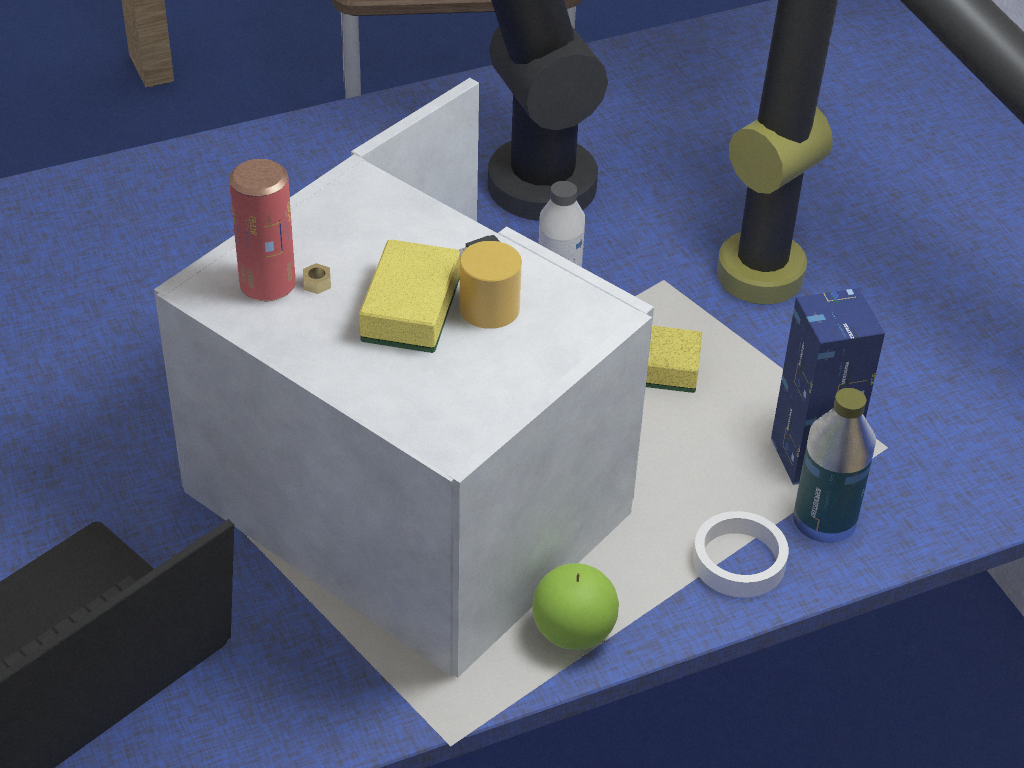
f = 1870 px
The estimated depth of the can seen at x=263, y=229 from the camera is 1.70 metres.
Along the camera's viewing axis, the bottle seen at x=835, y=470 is 1.86 metres out.
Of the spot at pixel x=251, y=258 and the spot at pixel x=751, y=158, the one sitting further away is the spot at pixel x=751, y=158.
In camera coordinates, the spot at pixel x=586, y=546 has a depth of 1.90 metres.
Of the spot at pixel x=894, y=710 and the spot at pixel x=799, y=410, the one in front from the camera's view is the spot at pixel x=799, y=410.
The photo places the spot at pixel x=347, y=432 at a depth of 1.67 metres.
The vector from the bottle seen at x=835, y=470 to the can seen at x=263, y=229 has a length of 0.61 metres.
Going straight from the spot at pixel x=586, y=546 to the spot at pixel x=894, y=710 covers 1.01 metres.
